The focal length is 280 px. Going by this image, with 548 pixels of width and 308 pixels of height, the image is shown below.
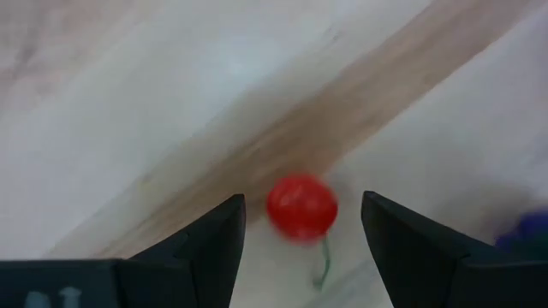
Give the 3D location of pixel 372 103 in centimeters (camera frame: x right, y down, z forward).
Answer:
(3.7, -2.1, 10.8)

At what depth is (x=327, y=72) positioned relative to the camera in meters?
0.106

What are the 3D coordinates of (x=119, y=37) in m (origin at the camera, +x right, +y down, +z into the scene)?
(-0.057, -0.044, 0.100)

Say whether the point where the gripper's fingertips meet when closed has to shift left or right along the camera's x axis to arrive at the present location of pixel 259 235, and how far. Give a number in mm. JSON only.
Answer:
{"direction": "left", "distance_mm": 18}

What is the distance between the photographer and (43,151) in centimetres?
10.5

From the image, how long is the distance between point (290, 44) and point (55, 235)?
0.120m

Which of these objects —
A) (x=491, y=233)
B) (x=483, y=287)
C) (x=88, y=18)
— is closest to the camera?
(x=483, y=287)

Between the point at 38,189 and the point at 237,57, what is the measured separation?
93 millimetres

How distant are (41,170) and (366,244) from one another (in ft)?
0.440

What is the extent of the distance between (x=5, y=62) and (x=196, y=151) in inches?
2.92

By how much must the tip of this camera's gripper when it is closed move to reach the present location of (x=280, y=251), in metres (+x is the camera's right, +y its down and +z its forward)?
(-0.009, 0.021, 0.007)

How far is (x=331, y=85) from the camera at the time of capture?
0.349 feet

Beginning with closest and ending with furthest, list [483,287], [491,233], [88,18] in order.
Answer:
[483,287] < [88,18] < [491,233]

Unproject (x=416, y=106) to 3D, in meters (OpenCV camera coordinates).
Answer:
(0.055, -0.020, 0.109)

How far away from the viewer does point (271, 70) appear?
0.104 metres

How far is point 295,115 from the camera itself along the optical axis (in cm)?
10.8

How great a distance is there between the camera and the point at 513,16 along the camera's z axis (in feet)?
0.347

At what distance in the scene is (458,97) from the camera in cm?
11.0

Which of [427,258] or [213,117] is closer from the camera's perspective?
[427,258]

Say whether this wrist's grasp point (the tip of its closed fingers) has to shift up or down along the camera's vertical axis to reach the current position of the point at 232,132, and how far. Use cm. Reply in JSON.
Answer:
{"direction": "up", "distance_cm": 2.9}

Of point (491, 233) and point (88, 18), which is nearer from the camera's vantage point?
point (88, 18)

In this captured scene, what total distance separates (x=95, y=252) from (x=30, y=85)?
0.225ft

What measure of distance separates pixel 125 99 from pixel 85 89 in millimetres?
15

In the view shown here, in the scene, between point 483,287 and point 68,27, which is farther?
point 68,27

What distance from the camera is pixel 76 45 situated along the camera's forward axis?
9.9 centimetres

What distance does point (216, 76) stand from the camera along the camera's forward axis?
0.340 ft

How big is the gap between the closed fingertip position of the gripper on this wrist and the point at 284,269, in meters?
0.031
